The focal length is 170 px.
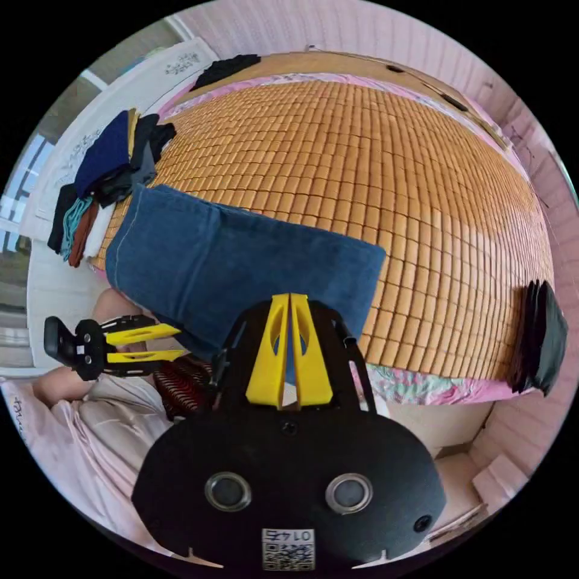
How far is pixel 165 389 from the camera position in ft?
1.26

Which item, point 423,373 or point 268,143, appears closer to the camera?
point 423,373

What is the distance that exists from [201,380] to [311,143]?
789mm

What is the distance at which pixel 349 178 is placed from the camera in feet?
0.91

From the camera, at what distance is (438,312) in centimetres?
23.1

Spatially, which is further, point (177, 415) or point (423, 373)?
point (177, 415)

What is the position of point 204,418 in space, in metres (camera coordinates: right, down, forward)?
(-0.030, 0.042, 0.045)

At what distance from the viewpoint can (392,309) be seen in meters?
0.25

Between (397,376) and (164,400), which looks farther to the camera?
(164,400)

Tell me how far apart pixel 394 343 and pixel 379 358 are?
36mm

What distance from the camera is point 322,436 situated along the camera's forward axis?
0.136 ft

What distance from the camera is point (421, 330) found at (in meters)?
0.23

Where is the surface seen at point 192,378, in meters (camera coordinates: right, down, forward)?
(-0.353, 0.296, 0.500)

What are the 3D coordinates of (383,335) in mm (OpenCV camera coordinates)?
(150, 66, 247)

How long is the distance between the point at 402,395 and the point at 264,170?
0.55 meters

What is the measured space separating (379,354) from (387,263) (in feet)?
0.50

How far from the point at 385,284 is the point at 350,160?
0.891 ft

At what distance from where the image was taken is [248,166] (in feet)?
1.05

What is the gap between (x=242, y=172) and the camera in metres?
0.32

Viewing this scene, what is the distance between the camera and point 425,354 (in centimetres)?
23.2

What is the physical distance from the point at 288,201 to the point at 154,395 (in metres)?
0.59
